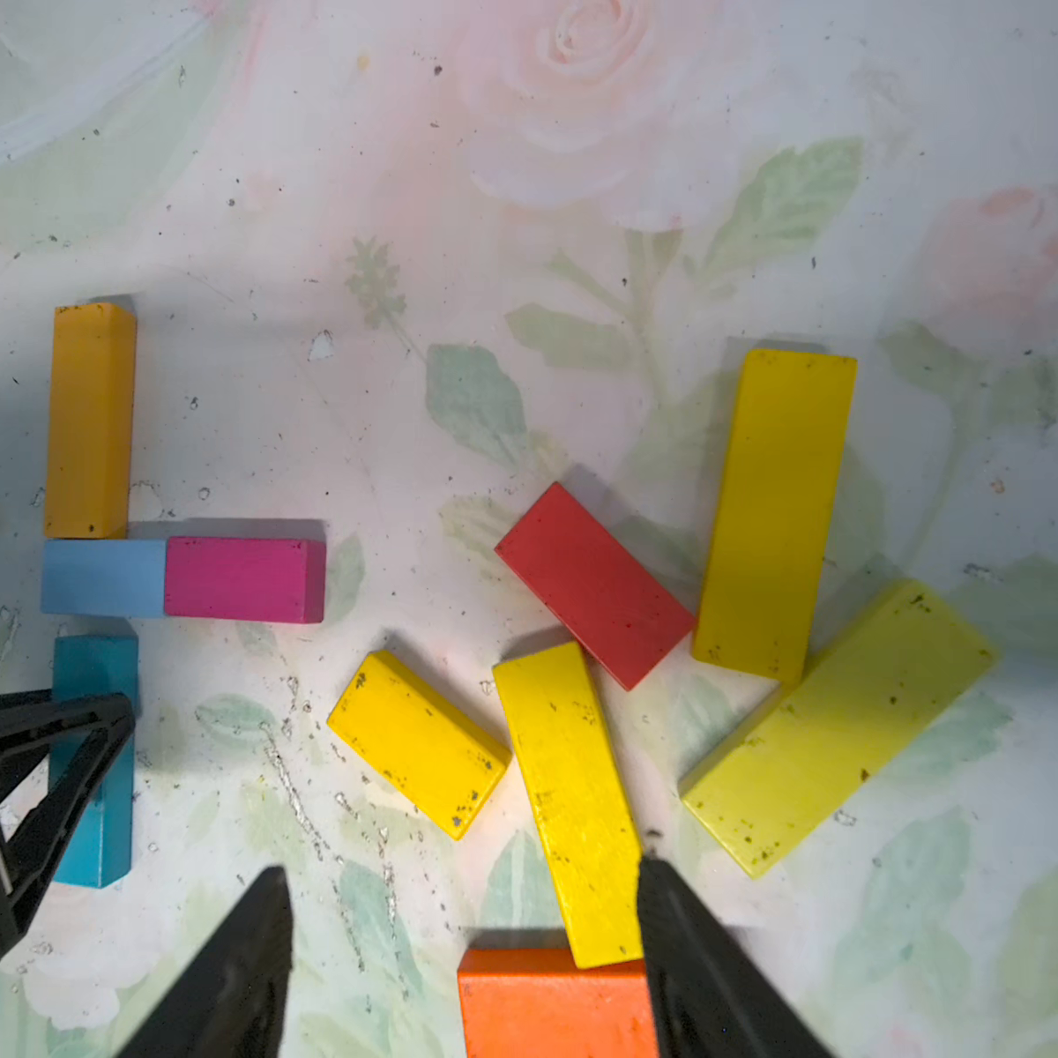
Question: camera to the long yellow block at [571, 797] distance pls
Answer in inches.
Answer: 7.4in, roughly.

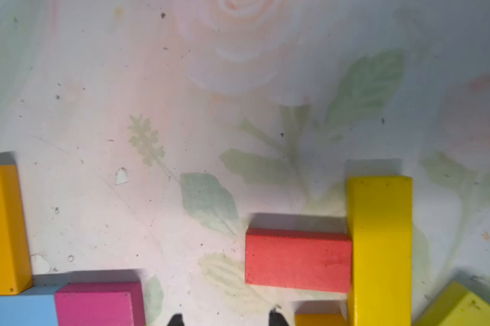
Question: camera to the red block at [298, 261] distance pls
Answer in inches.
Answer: 6.0in, roughly.

